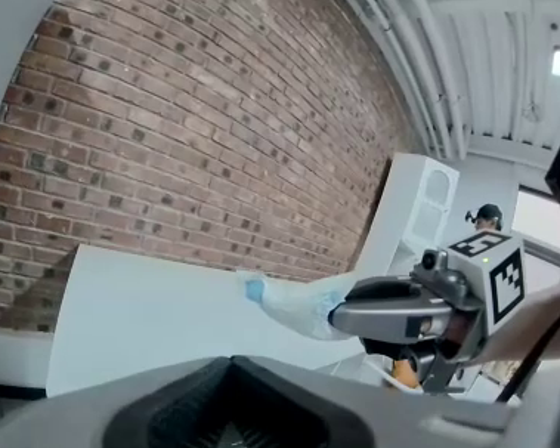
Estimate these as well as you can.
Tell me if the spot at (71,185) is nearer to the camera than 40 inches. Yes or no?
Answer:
yes
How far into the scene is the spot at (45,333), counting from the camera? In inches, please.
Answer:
19 inches from the camera.
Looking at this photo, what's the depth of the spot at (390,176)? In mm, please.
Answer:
It's about 1882 millimetres away.
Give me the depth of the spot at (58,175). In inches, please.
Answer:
Its depth is about 19 inches.
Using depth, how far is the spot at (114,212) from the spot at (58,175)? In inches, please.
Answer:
Approximately 9 inches.
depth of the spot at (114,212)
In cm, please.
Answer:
I'd estimate 64 centimetres.
